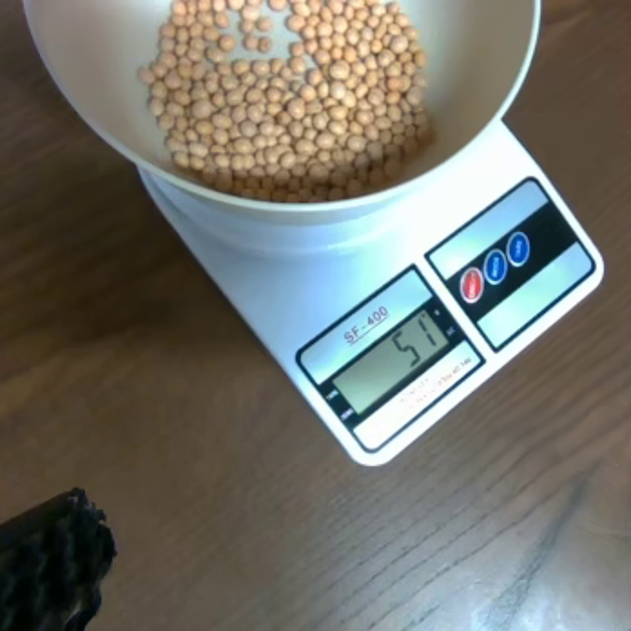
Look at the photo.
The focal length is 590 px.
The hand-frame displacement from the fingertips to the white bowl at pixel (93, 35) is 11 centimetres left, 7 centimetres up and 16 centimetres forward.
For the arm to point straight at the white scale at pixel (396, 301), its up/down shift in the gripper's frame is 3 centimetres down.
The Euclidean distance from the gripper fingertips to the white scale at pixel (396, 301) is 17 centimetres.
